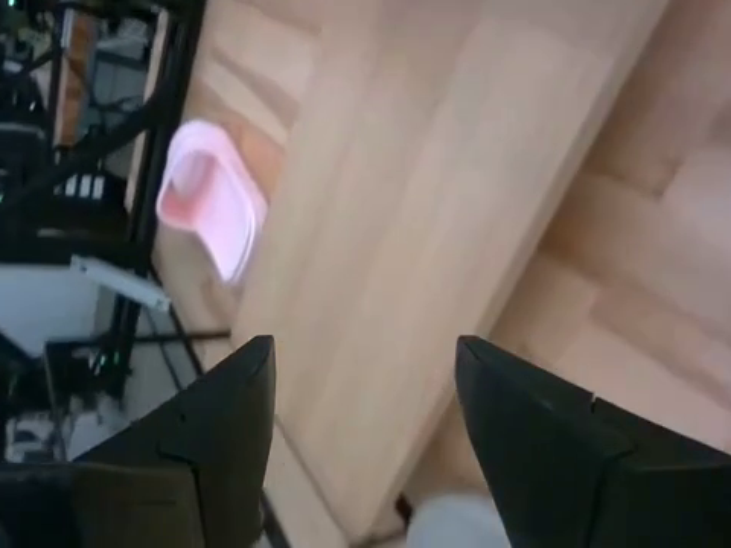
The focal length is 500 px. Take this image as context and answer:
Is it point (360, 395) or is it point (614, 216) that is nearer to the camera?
point (614, 216)

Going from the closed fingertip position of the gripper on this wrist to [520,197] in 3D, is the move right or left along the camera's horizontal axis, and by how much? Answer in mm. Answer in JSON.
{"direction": "right", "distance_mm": 60}

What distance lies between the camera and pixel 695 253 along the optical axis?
0.20m

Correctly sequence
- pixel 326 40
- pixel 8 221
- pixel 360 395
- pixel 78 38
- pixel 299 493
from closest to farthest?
pixel 360 395, pixel 326 40, pixel 299 493, pixel 8 221, pixel 78 38

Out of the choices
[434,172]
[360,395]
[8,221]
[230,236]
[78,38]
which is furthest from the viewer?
[78,38]

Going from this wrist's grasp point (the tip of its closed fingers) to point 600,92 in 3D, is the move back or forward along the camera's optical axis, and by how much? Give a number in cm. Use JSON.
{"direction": "forward", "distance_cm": 7.3}

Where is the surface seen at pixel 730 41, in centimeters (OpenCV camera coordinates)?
(13.7, -8.7, 19.4)

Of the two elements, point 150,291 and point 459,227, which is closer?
point 459,227

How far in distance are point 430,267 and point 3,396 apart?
2.402 feet

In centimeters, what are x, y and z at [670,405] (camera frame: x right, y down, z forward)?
(12.2, 5.3, 20.7)

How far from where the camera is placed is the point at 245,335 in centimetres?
38.6

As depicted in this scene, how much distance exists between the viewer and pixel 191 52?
1.961 ft

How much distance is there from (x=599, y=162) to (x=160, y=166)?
1.925 feet

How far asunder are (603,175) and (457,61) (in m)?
0.08

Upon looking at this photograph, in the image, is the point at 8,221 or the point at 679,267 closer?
the point at 679,267

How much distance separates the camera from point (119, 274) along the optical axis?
25.94 inches

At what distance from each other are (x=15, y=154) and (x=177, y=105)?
54.02 inches

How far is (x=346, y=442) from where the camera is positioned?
0.951ft

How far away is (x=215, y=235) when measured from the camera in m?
0.48

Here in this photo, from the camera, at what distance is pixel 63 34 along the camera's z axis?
136.7 centimetres

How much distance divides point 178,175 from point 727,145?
0.43m

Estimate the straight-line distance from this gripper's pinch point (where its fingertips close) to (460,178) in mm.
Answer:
142

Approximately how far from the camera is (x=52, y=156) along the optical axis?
157.6cm

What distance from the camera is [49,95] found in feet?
4.89

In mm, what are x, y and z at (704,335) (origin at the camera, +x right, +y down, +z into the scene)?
(130, 24, 199)

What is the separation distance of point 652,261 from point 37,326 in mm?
4662

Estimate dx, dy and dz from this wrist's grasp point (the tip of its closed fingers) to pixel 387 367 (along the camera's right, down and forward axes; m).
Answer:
(0.009, 0.032, 0.156)
